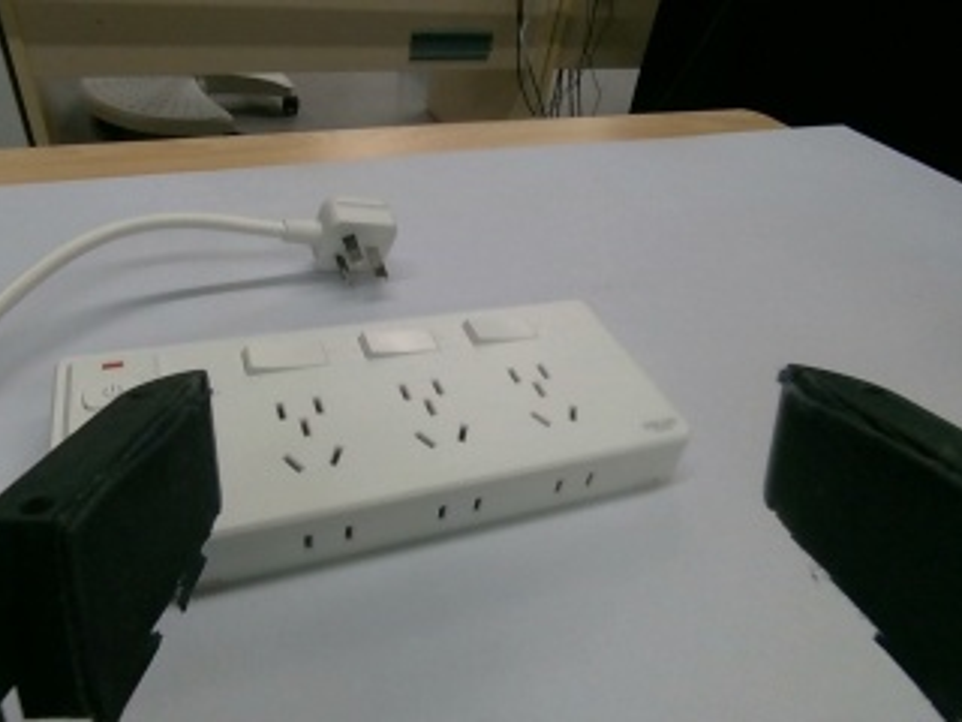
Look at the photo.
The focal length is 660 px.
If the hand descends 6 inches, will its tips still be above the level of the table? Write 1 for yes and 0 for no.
0.
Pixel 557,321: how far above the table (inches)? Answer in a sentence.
Its height is 1.0 inches.
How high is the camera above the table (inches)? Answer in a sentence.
The camera is at 7.4 inches.
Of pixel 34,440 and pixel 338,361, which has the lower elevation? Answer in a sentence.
Pixel 34,440 is lower.
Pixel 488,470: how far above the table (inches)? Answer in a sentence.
Its height is 1.0 inches.
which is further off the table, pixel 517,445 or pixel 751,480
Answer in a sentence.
Pixel 517,445 is higher.
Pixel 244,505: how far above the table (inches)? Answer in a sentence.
Its height is 1.0 inches.
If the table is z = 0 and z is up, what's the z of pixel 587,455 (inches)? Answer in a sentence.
Its height is 0.9 inches.
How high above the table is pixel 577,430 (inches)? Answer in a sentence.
Its height is 1.0 inches.
